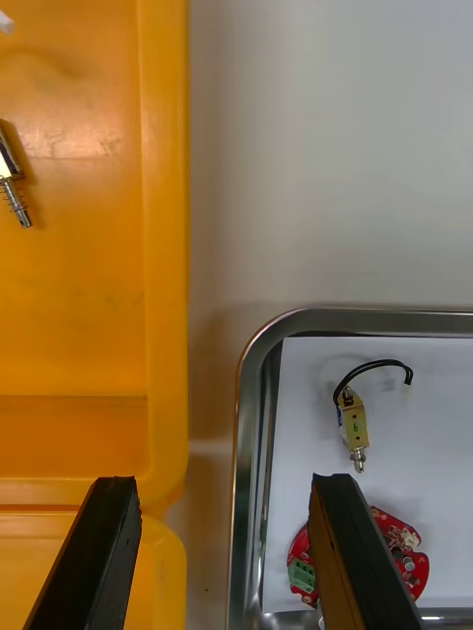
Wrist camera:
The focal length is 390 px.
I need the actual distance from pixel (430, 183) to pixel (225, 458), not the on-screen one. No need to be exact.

20 cm.

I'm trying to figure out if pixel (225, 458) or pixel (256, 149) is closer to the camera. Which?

Pixel (256, 149).

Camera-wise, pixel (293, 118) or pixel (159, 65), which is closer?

Pixel (159, 65).

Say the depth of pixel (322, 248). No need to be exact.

21 cm.

